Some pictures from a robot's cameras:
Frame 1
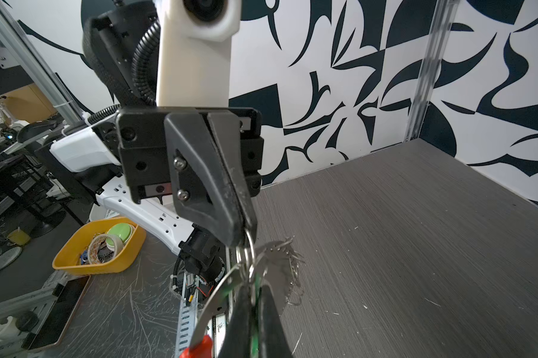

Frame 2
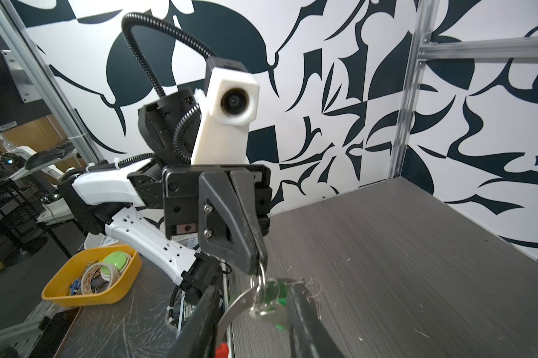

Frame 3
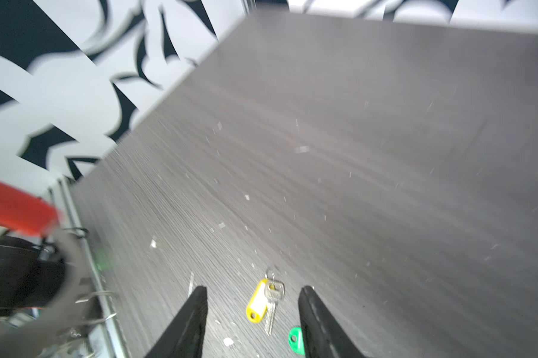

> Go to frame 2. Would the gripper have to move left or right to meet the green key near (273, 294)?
right
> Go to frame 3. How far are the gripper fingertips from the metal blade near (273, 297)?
17.9 cm
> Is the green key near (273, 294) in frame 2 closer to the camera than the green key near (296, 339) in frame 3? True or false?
true
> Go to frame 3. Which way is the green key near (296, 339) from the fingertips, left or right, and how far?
4.9 cm right
